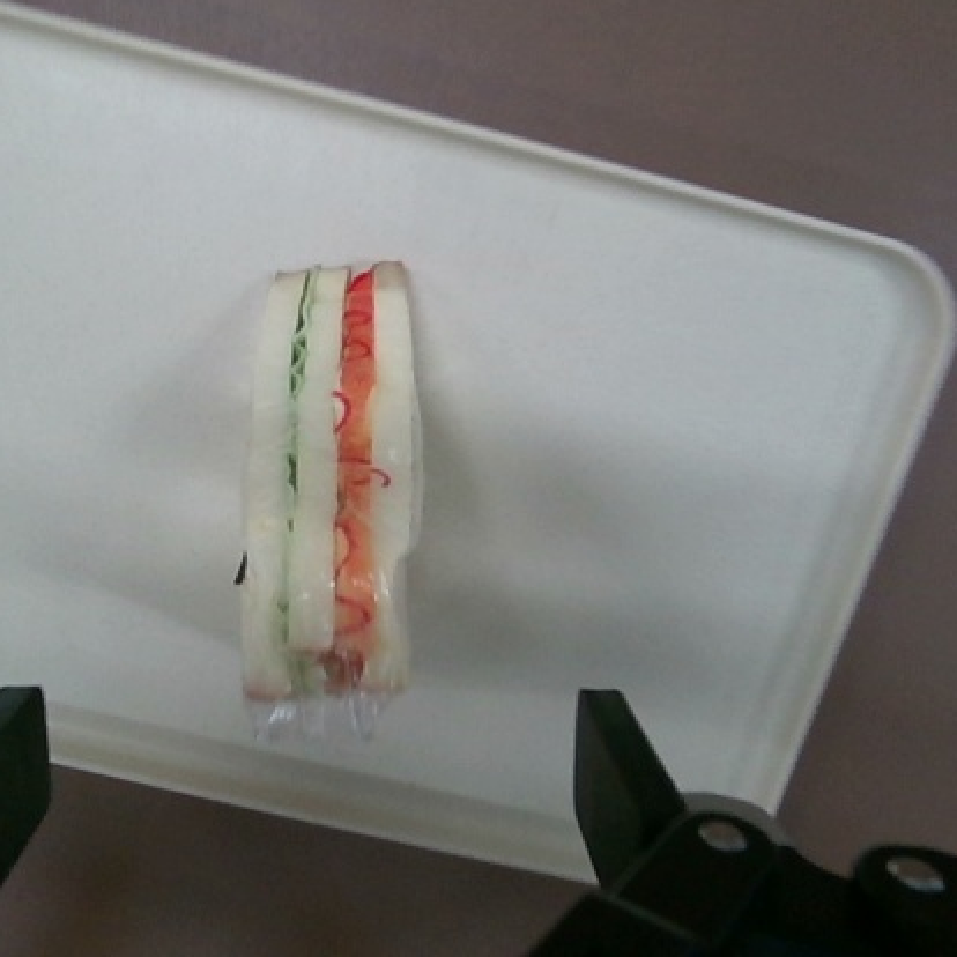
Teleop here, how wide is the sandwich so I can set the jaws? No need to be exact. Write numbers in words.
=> fifty-one millimetres
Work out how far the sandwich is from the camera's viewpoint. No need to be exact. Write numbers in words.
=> two hundred fifty-six millimetres
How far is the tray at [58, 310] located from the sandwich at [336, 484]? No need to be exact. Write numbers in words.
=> one hundred thirty-two millimetres
